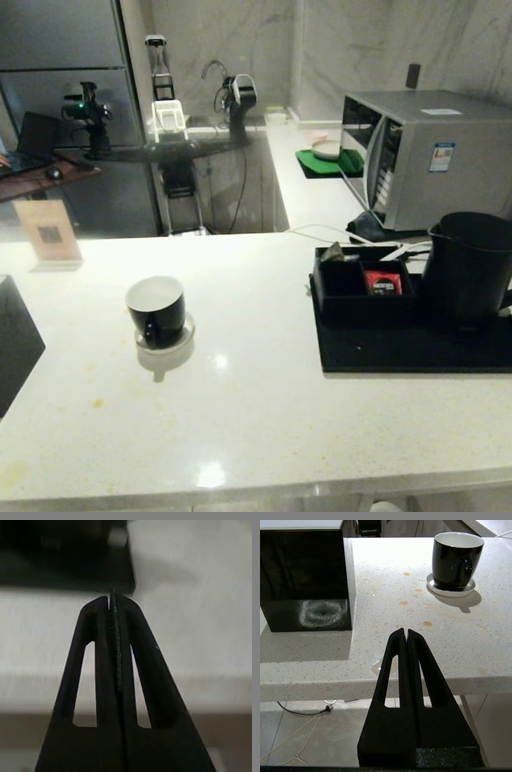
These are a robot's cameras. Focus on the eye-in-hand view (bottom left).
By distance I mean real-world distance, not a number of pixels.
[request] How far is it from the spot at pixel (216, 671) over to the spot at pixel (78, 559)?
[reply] 22.8 cm
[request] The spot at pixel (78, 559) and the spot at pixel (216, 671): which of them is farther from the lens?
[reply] The spot at pixel (78, 559)
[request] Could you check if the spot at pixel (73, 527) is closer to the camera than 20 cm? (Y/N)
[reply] N
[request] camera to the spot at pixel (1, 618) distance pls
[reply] 39.5 cm
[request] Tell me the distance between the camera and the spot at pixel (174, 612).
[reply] 45.3 cm
